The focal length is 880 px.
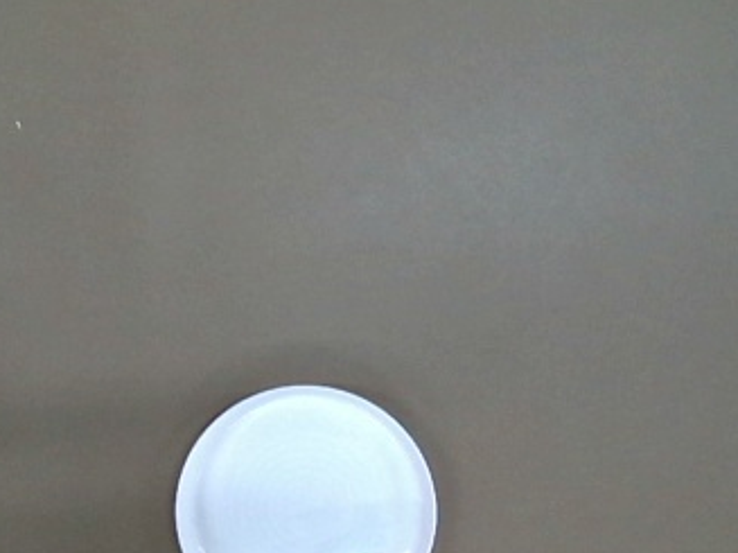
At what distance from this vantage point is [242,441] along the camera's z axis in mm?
613

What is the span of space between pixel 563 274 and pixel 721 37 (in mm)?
192

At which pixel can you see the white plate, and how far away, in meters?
(305, 504), 0.617 meters

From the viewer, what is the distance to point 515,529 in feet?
2.045

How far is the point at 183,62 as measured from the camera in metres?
0.611

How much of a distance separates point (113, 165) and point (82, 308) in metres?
0.102

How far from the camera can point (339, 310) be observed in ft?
2.026

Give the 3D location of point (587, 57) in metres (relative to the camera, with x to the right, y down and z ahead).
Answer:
(0.149, -0.148, 0.622)

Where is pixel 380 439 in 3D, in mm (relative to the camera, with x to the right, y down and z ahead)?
(8, 116, 617)

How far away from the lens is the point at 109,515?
61.1 centimetres

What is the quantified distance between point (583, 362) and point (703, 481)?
12.4 cm

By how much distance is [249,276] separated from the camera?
614mm

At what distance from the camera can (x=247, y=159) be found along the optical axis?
0.614 m

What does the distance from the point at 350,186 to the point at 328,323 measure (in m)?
0.097

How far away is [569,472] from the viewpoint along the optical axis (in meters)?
0.625
